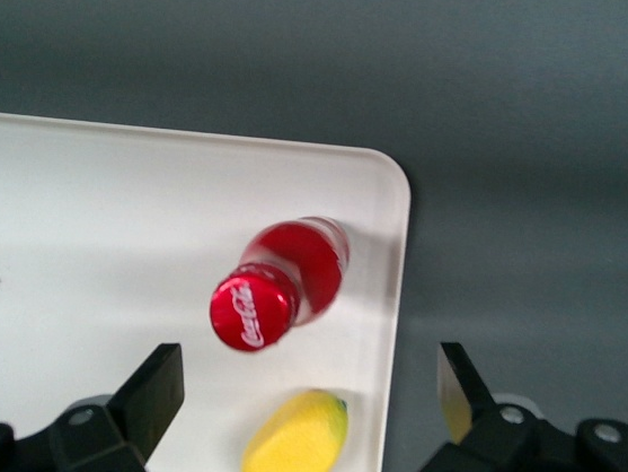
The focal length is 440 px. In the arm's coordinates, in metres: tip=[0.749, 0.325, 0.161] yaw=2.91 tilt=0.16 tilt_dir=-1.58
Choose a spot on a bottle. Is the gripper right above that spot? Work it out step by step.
Bottle: pixel (284, 281)
Where the gripper would land: (316, 320)
Gap right in the picture ≈ -0.007 m
Gap up in the picture ≈ 0.025 m
Picture right, in the arm's axes = (cos(yaw), sin(yaw)) = (cos(2.91), sin(2.91)) = (-0.973, 0.230)
Picture up, in the arm's axes = (-sin(yaw), cos(yaw)) = (-0.230, -0.973)
Move = gap right * picture right + gap up * picture up = -0.007 * (-0.973, 0.230) + 0.025 * (-0.230, -0.973) = (0.001, -0.026) m
Goal = tip + move = (0.749, 0.325) + (0.001, -0.026) = (0.750, 0.299) m
Distance to move = sqrt(0.001^2 + (-0.026)^2) = 0.026 m
Lined up (within 0.02 m)? 0.026 >= 0.02, so no
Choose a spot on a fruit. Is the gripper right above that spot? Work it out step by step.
Fruit: pixel (298, 431)
Where the gripper would land: (316, 320)
Gap right in the picture ≈ -0.020 m
Gap up in the picture ≈ -0.092 m
Picture right, in the arm's axes = (cos(yaw), sin(yaw)) = (cos(2.91), sin(2.91)) = (-0.973, 0.230)
Picture up, in the arm's axes = (-sin(yaw), cos(yaw)) = (-0.230, -0.973)
Move = gap right * picture right + gap up * picture up = -0.020 * (-0.973, 0.230) + (-0.092) * (-0.230, -0.973) = (0.041, 0.085) m
Goal = tip + move = (0.749, 0.325) + (0.041, 0.085) = (0.790, 0.410) m
Distance to move = sqrt(0.041^2 + 0.085^2) = 0.094 m
Lined up (within 0.02 m)? 0.094 >= 0.02, so no
